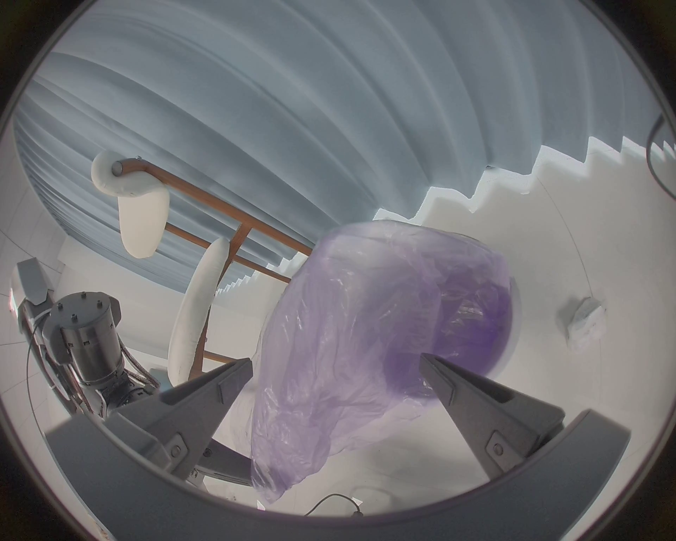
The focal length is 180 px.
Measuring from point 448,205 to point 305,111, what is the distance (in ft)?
1.530

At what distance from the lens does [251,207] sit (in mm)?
561

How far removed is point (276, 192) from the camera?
539 millimetres

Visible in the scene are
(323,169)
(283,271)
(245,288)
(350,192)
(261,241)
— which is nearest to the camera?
(323,169)

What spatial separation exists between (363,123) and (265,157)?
9.64 inches

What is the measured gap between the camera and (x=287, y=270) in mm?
961

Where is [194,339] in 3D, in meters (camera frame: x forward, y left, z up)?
(0.262, 0.255, -0.120)

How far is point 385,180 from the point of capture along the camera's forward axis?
16.75 inches

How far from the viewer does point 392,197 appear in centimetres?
49.9

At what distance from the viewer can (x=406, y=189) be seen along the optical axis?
462 millimetres

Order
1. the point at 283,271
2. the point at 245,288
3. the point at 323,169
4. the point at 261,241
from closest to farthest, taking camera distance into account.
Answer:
the point at 323,169
the point at 261,241
the point at 283,271
the point at 245,288

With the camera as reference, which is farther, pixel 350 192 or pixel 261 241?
pixel 261 241

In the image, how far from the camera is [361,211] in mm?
604

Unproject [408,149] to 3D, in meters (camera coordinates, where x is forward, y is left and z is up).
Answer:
(0.409, -0.193, 0.328)

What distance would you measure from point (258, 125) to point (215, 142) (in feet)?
0.510

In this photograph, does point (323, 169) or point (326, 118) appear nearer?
point (326, 118)

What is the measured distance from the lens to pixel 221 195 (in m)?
0.507

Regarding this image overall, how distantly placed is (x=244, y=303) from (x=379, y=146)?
49.84 inches

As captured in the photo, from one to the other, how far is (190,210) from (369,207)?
2.460ft

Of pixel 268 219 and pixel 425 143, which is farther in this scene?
pixel 268 219

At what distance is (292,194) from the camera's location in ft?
1.853

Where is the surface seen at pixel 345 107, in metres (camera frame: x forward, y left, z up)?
(0.288, -0.018, 0.335)

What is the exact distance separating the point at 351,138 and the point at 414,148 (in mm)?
198
